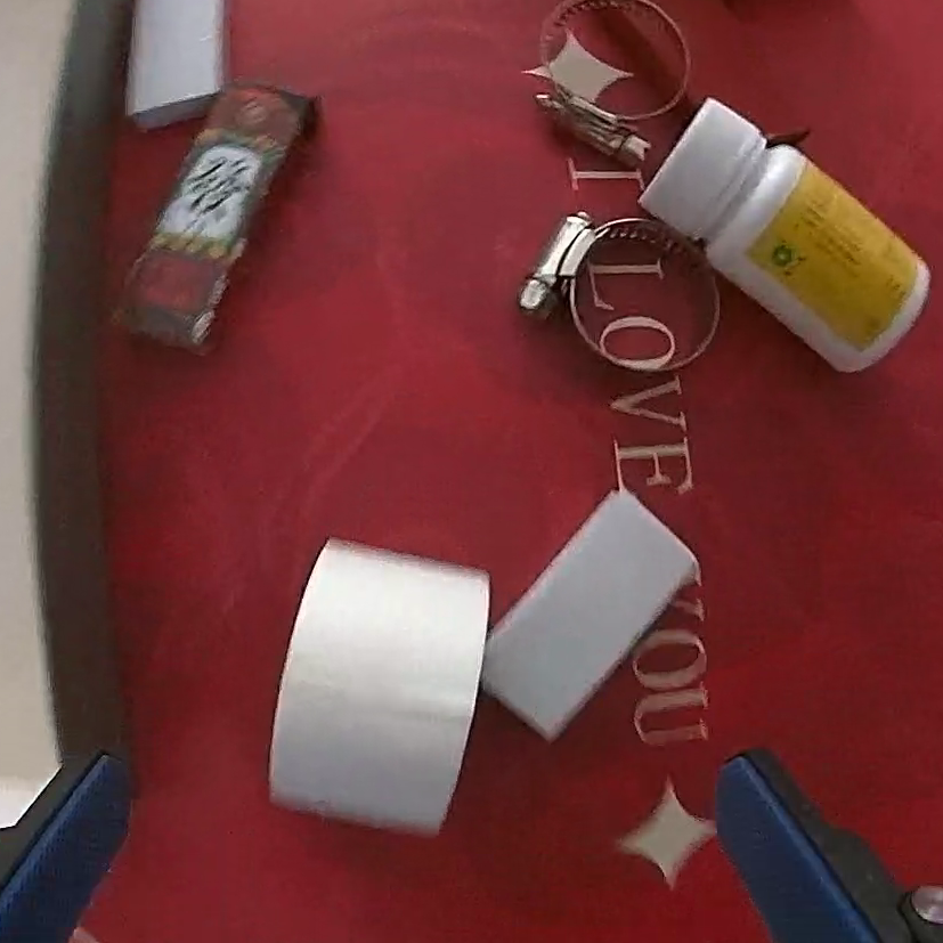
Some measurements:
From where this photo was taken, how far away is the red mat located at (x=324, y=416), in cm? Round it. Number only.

16

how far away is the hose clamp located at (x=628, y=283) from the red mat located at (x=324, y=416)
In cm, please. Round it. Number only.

8

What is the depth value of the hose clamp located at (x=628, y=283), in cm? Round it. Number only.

15

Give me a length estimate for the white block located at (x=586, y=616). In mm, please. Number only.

53

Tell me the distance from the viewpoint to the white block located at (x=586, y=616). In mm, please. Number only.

150

